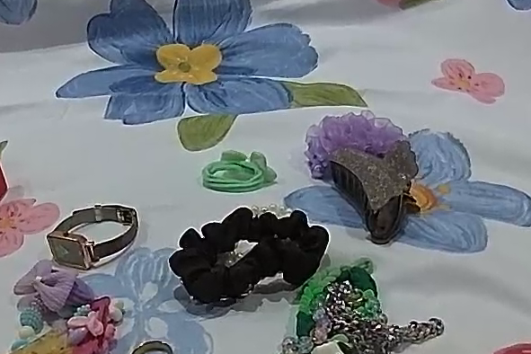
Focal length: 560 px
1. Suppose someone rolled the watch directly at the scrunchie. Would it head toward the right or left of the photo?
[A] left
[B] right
B
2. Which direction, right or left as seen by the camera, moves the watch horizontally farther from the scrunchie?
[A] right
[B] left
B
